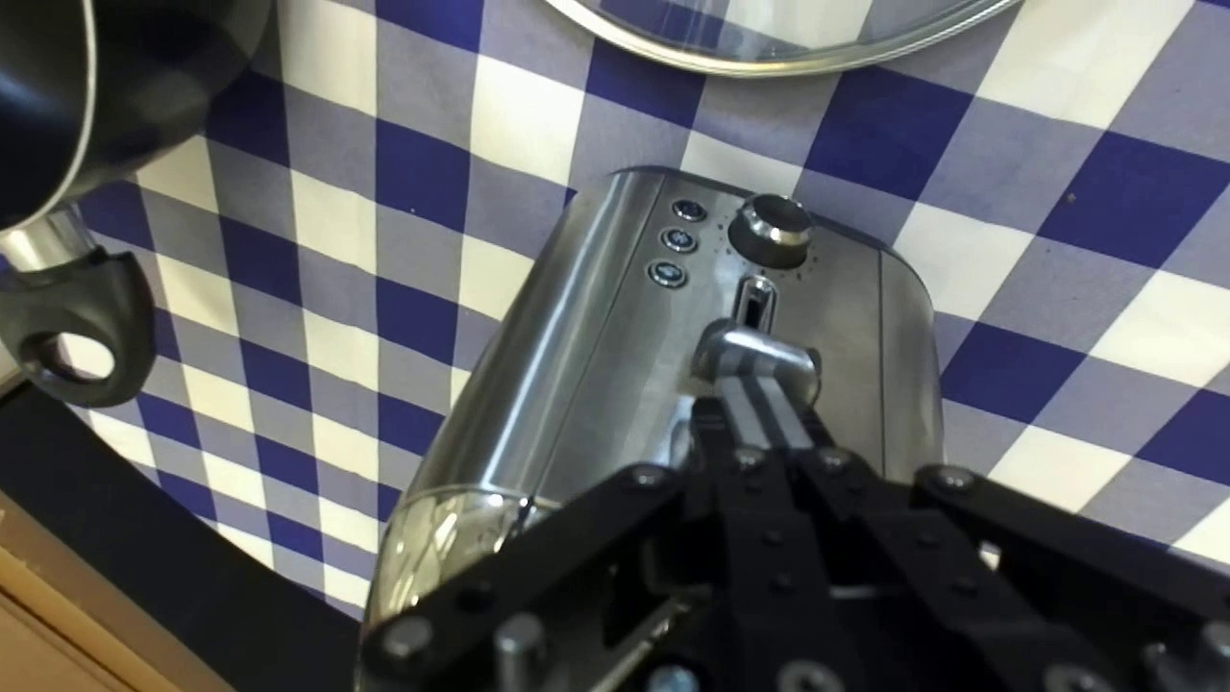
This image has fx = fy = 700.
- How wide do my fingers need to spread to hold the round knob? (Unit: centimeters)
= 2.5
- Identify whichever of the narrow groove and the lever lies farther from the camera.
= narrow groove
